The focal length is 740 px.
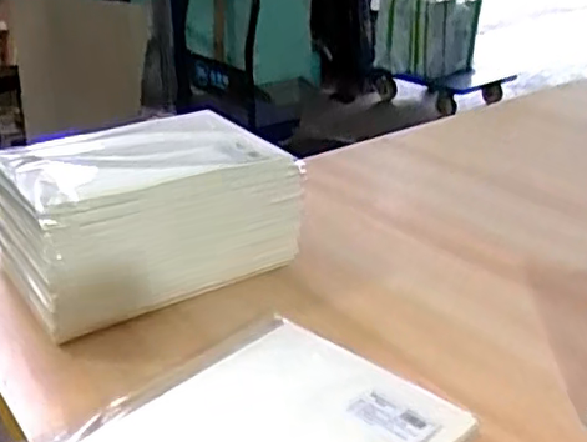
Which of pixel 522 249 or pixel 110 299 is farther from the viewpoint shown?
pixel 522 249

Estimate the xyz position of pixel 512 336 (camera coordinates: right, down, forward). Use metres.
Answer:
(0.202, 0.106, 0.686)

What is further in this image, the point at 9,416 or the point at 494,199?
the point at 494,199

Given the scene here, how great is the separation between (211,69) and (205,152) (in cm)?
187.0

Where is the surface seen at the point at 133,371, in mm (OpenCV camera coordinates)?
(-143, 135, 658)

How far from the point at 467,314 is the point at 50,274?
390 mm

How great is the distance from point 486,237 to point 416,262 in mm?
102

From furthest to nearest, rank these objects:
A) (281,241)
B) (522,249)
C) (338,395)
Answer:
(522,249), (281,241), (338,395)

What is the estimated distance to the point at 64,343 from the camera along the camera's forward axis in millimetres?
675

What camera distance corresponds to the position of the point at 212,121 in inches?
32.87

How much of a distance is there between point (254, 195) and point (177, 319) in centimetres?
14.2

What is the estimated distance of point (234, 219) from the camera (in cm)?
72.6

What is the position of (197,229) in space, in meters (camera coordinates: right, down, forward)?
(-0.092, 0.008, 0.702)

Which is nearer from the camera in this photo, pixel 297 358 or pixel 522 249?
pixel 297 358

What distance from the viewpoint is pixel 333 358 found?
0.590 meters

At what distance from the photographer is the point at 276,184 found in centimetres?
73.9

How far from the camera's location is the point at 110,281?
0.672 metres

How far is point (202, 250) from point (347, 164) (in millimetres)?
361

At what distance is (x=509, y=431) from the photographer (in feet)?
1.845

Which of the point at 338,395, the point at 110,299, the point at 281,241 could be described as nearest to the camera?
the point at 338,395

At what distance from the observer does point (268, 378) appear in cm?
57.9

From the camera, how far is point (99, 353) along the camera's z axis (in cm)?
66.6

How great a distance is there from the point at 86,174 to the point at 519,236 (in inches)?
19.06
